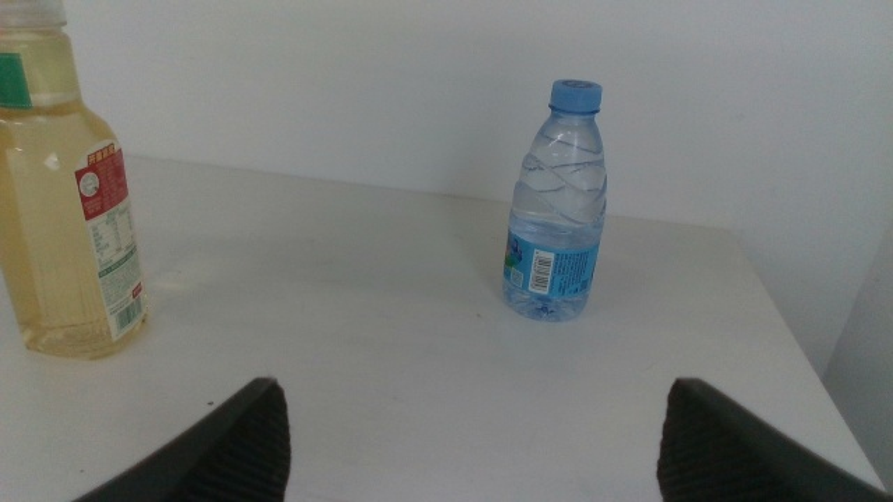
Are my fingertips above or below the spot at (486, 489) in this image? In the image, the fingertips are above the spot at (486, 489).
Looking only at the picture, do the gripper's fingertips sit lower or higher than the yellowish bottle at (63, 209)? The gripper's fingertips are lower in the picture.
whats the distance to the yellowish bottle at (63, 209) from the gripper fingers Right now, the yellowish bottle at (63, 209) is 304 mm from the gripper tips.
